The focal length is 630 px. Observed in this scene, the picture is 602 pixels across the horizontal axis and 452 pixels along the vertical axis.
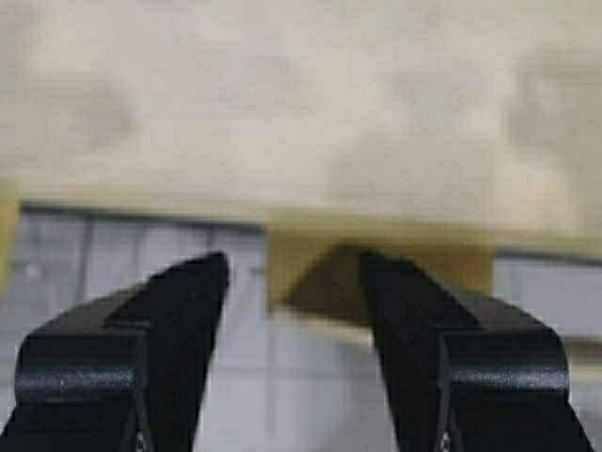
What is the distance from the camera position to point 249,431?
3.956 ft

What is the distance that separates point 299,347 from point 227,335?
0.148 metres

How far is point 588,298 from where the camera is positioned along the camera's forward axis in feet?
4.631

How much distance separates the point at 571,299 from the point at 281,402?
0.686 meters

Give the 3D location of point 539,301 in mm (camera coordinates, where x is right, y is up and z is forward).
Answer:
(523, -132, 1392)

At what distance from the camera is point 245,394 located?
4.004 ft

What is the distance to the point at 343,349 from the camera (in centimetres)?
128.5

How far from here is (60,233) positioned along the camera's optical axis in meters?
1.208

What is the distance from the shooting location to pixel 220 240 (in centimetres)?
127.6

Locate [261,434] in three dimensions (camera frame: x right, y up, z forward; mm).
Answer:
(-80, -370, 1210)

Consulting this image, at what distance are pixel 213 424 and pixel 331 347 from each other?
0.909ft

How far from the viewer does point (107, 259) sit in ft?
3.993

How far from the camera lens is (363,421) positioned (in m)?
1.264

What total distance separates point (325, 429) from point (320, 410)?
0.040 metres

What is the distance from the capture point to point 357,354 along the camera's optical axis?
4.236 ft

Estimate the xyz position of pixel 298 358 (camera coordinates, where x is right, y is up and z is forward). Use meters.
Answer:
(-0.009, -0.233, 1.261)
